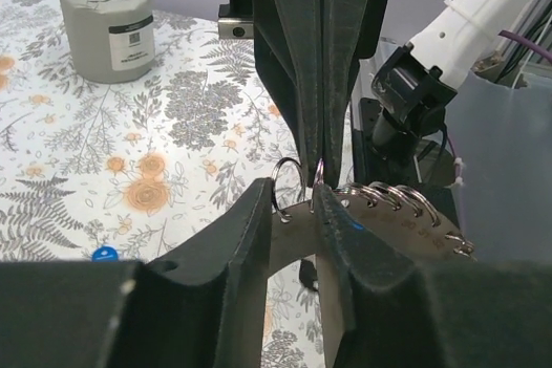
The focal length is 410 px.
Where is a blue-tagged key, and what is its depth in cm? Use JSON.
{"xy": [107, 251], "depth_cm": 39.0}
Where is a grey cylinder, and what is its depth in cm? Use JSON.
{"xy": [107, 11], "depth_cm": 47.7}
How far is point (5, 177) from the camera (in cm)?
42.3
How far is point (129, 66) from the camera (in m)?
0.541
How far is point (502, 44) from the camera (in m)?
0.746
